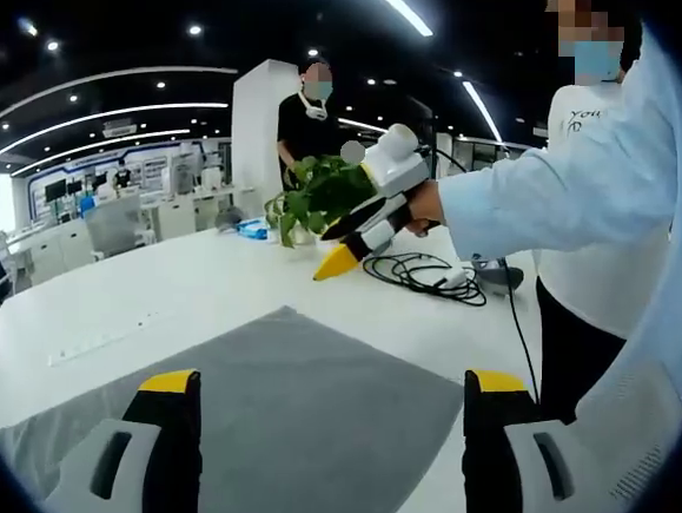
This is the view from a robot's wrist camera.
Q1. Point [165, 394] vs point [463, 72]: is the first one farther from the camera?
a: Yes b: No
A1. b

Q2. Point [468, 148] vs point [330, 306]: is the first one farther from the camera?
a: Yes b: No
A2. a

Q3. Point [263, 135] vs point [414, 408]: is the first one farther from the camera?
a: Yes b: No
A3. a

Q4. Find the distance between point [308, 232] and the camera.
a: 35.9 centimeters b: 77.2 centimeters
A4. b

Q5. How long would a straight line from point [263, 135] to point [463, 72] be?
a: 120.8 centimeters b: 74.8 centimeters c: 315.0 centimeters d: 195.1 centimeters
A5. c

